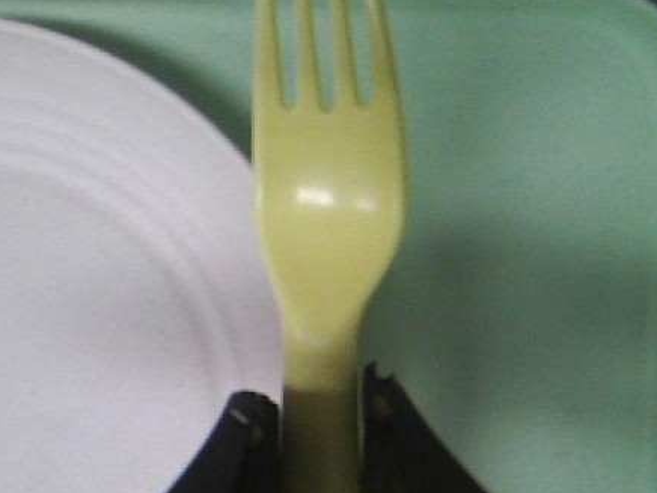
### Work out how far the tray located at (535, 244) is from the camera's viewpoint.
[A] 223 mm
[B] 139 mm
[A] 223 mm

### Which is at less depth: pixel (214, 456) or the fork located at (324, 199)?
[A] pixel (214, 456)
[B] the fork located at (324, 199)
[A] pixel (214, 456)

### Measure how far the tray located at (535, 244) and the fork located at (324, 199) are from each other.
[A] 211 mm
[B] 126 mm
[B] 126 mm

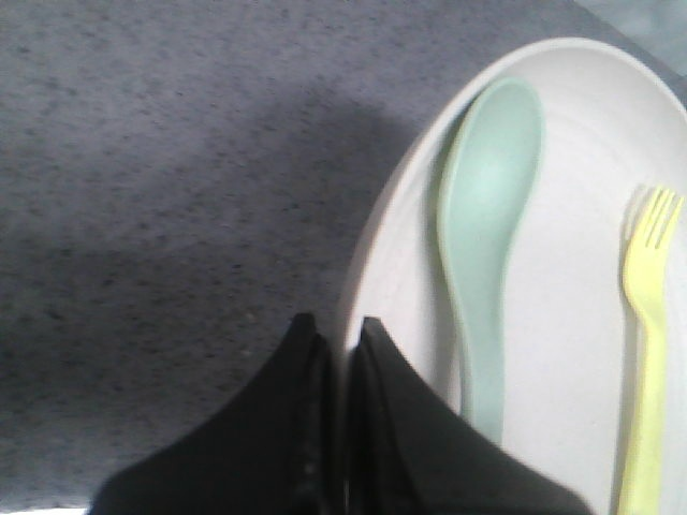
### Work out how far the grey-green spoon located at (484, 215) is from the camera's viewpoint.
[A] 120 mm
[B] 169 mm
[B] 169 mm

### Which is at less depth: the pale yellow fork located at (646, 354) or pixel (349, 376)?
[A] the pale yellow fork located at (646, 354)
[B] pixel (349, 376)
[B] pixel (349, 376)

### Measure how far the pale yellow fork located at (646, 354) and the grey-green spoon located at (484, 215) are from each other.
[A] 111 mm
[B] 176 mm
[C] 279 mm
[A] 111 mm

